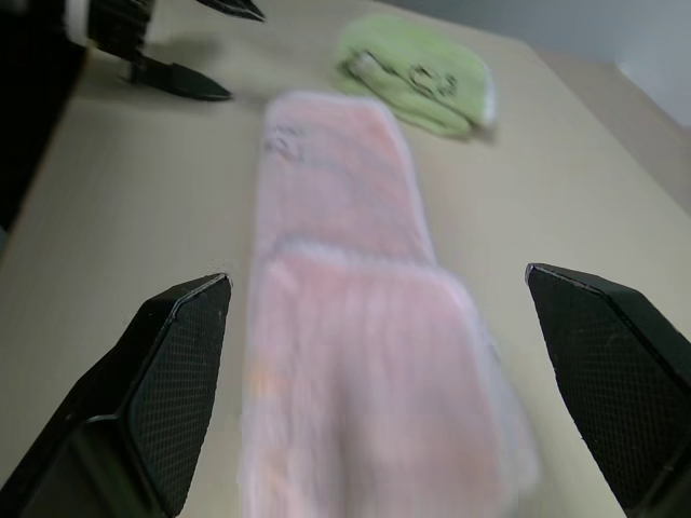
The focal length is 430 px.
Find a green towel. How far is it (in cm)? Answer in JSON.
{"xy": [433, 81], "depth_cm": 41.0}
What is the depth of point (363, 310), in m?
0.24
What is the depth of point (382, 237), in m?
0.30
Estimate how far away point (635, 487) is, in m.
0.07
